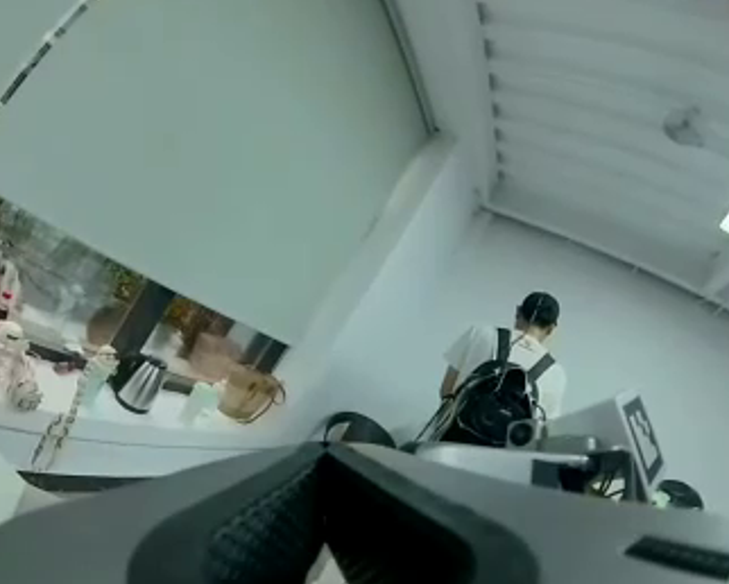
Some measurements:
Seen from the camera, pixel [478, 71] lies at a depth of 1.76m.
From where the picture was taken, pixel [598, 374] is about 2.36m away.
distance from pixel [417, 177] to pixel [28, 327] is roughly 2.15m
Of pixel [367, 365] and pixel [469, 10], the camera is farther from pixel [367, 365].
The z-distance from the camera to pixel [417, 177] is 2.09m.
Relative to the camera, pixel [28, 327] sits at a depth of 0.94m.
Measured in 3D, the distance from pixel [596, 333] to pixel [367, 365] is 1.79m.
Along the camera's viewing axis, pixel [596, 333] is 2.45m out.
